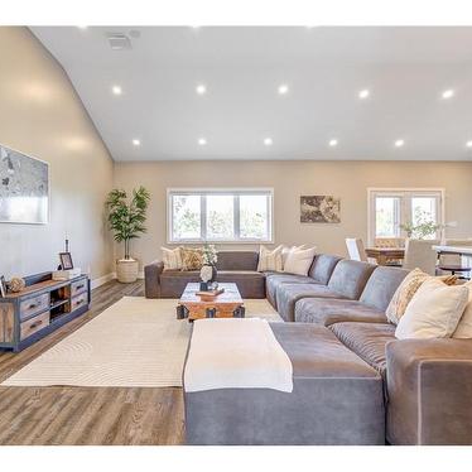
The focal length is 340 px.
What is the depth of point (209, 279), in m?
4.281
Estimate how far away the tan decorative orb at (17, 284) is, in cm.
357.4
